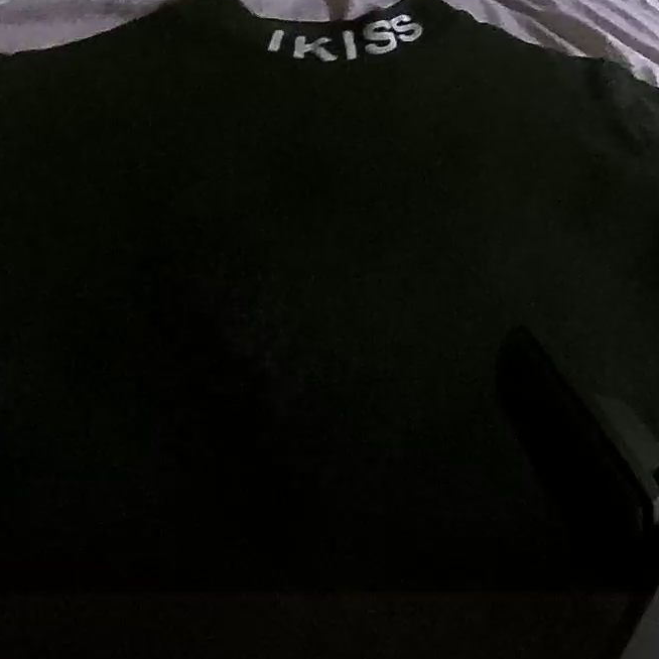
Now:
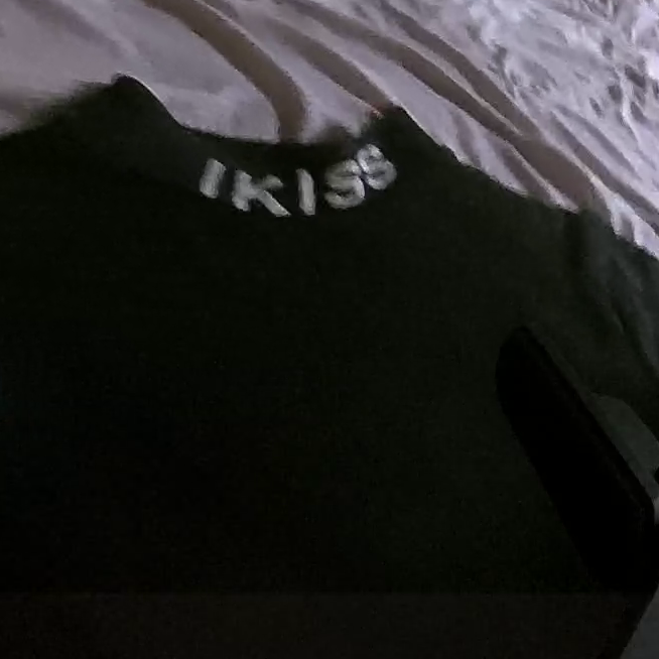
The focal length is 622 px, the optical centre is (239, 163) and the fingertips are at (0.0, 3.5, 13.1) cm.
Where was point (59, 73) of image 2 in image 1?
out of view
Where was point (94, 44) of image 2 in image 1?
out of view
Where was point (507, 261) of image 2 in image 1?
[526, 89]
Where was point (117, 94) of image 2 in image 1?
out of view
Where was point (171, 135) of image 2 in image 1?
[245, 17]
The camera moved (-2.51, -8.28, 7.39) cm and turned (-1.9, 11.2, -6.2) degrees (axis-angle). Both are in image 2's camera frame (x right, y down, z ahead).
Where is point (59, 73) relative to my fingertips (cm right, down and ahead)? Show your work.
Match in image 1: out of view, so can't triangulate
Depth ≈ 26.7 cm
Right of the camera ≈ -8.0 cm
Down from the camera ≈ -4.0 cm
Offset = (right, down, depth) − fingertips = (-8.0, -4.0, 26.7) − (0.0, 3.5, 13.1) = (-8.0, -7.5, 13.6) cm
Is that point where the fingertips would close? no
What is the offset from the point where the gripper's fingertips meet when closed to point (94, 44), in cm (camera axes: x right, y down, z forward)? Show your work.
Match in image 1: out of view, so can't triangulate
Depth ≈ 29.5 cm
Right of the camera ≈ -7.1 cm
Down from the camera ≈ -5.8 cm
Offset = (right, down, depth) − fingertips = (-7.1, -5.8, 29.5) − (0.0, 3.5, 13.1) = (-7.1, -9.3, 16.4) cm
Is that point where the fingertips would close? no
